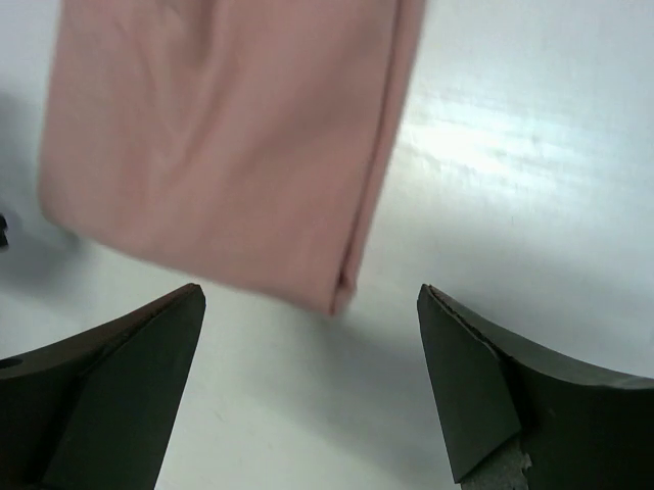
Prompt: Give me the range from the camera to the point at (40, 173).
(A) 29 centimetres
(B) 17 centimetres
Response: A

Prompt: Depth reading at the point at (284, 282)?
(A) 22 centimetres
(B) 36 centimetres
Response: A

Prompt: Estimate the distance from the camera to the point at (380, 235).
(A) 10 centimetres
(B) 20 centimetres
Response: B

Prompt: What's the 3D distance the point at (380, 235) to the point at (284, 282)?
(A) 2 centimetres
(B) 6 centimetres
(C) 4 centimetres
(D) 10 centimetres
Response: B

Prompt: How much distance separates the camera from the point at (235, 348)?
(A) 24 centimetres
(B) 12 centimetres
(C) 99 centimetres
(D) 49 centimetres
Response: A

